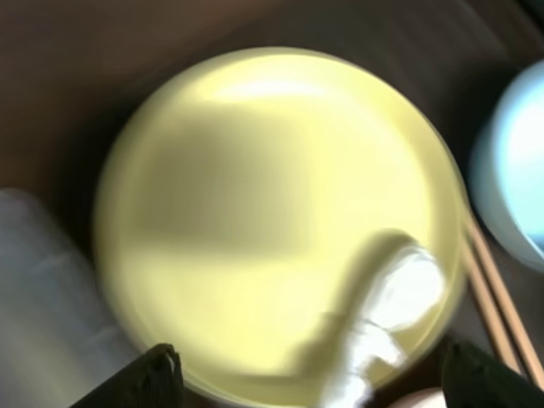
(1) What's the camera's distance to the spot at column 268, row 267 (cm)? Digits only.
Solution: 22.8
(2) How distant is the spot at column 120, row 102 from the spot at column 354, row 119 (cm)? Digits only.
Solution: 13.1
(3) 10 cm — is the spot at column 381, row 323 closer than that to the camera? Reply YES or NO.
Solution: NO
